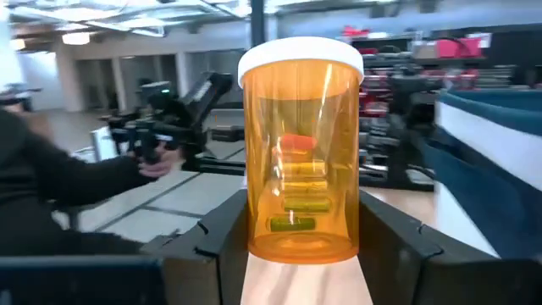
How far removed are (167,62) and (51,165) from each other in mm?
4726

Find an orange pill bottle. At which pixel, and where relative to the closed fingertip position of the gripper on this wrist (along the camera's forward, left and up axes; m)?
[301,152], offset (-0.025, 0.002, 0.019)

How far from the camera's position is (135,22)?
4473mm

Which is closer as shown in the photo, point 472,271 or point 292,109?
point 472,271

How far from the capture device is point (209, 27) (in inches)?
179.92

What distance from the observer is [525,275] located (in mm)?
38

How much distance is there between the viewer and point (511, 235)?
0.138 meters

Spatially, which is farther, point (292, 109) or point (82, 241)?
point (82, 241)

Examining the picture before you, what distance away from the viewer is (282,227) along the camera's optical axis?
8.4 centimetres

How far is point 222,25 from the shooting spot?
4543 millimetres

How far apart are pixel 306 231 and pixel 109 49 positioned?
5.682m

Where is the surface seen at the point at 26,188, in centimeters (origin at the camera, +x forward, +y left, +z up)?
(46.2, 41.7, -5.9)

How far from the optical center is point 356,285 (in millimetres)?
382

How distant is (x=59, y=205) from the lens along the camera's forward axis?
22.45 inches

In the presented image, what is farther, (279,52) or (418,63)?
(418,63)

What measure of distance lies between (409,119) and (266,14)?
0.421m

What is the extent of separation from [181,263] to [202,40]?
201.41 inches

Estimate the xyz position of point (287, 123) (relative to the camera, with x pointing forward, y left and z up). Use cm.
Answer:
(8.5, -0.5, 0.9)
